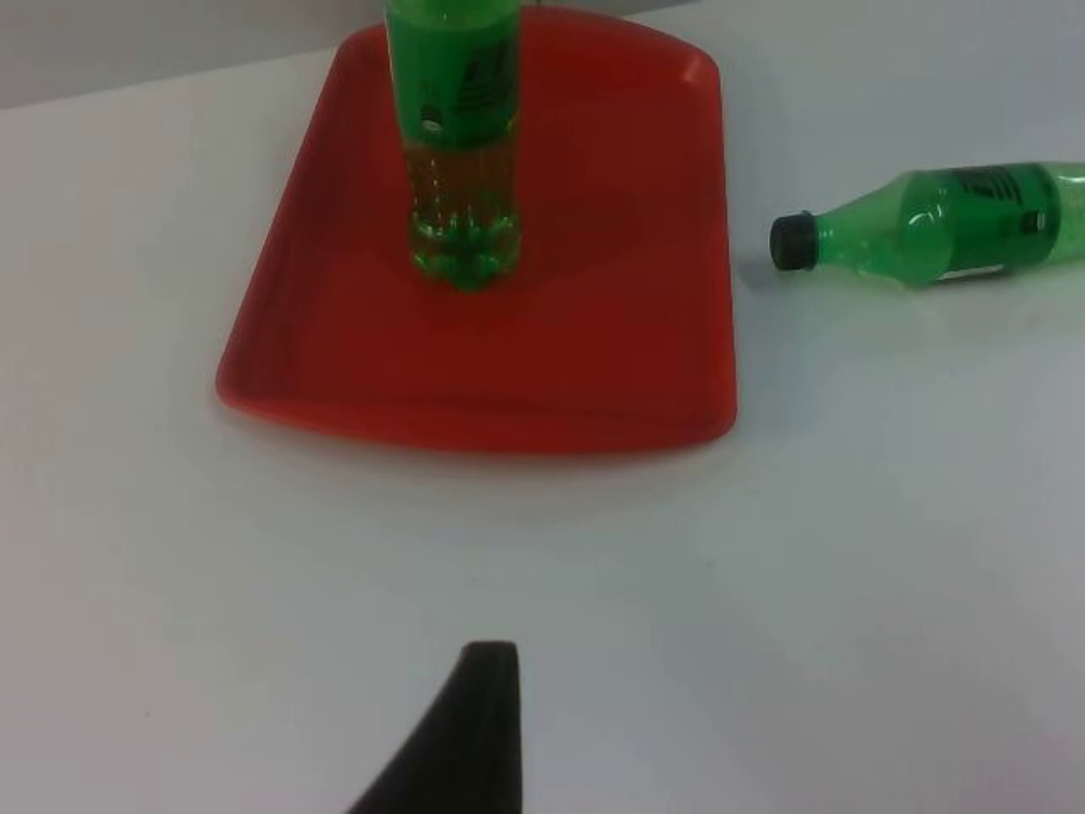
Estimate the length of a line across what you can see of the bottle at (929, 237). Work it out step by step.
Actual span ~ 5.9 cm
Endpoints: (925, 171), (933, 282)
Span in the image = sqrt((933 - 925)**2 + (282 - 171)**2) = 111 px
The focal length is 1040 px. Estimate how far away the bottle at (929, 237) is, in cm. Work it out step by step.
Depth = focal length * actual span / span in the image = 1040 * 5.9 / 111 = 55.3 cm
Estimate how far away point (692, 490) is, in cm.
48.8
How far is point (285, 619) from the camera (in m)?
0.44
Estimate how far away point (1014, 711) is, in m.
0.42
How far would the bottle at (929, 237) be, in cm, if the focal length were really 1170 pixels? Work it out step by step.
Depth = focal length * actual span / span in the image = 1170 * 5.9 / 111 = 62.2 cm
